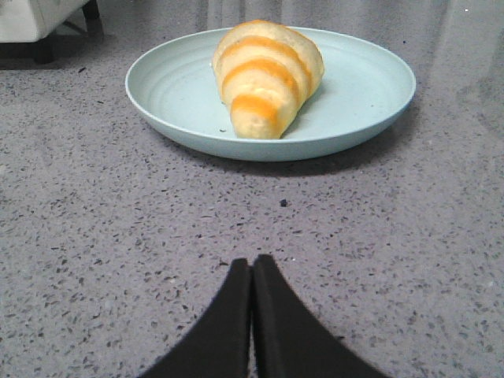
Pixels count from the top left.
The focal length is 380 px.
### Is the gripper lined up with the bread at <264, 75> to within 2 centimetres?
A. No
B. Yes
A

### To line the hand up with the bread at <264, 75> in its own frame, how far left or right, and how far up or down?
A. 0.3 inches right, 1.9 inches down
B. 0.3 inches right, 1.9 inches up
B

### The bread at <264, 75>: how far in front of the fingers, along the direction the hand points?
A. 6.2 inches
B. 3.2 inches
A

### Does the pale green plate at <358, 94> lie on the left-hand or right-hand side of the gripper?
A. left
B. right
B

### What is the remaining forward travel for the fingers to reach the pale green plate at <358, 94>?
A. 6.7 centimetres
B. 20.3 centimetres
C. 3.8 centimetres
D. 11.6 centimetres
B

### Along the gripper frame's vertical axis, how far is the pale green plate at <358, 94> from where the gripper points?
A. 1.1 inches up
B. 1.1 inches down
A

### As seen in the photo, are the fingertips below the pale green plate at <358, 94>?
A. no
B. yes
B

